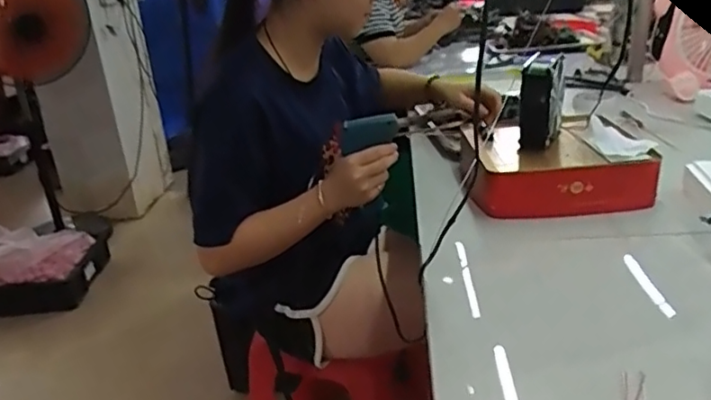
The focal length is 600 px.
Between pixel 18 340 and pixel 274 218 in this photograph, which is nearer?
pixel 274 218

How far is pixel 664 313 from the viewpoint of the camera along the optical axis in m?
0.588

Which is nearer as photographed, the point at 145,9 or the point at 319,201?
the point at 319,201

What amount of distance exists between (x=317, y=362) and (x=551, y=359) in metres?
0.570

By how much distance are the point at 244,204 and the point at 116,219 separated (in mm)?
2012

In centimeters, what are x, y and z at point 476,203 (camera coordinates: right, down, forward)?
(16.4, 0.4, 81.3)

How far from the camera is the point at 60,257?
2.233 metres

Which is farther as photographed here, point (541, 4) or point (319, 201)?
point (541, 4)

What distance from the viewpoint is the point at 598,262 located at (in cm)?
68.0

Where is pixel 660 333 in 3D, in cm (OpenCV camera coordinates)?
(28.5, 12.5, 56.2)

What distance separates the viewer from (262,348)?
1.162m

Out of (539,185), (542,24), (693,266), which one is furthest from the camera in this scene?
(542,24)

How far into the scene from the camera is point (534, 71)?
825 millimetres

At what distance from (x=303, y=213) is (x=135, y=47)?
1.716 metres

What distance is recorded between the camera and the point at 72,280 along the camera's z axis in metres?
2.228

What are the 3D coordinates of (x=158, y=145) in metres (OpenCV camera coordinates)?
(-0.853, -0.236, 2.604)

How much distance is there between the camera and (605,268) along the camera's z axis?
66.8 cm

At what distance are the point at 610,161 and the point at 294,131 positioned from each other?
0.449 metres

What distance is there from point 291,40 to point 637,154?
0.514 m

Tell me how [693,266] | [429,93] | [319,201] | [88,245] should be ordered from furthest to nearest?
[88,245]
[429,93]
[319,201]
[693,266]

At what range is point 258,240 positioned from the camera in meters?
0.901

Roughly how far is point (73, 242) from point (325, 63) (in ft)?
5.558

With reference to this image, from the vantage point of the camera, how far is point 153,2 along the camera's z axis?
99.25 inches
